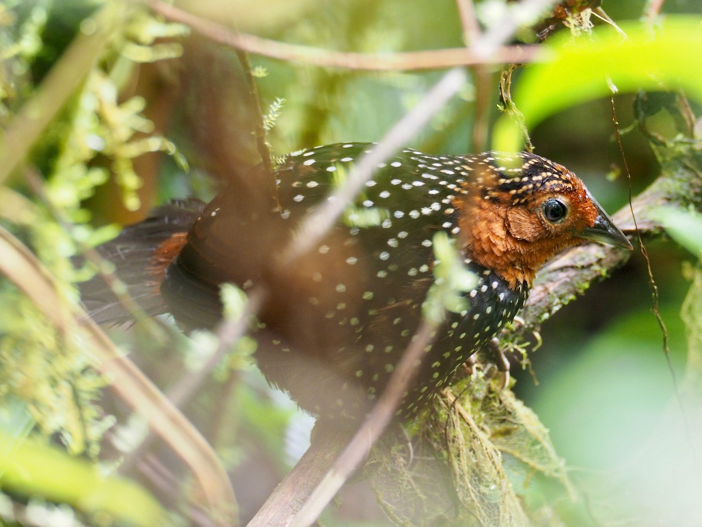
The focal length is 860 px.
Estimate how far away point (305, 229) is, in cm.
26.5
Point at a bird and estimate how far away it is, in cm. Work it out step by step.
Position in the image: (355, 264)
Opposite edges: (86, 298), (621, 231)
Apparent size = √((621 − 86)² + (298 − 231)²) = 539 px
True size ≈ 17.7 cm
Distance from the camera = focal length × true size ÷ apparent size = 860 × 17.7 ÷ 539 = 28.2 cm
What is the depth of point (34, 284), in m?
0.236
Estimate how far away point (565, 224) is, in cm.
29.1
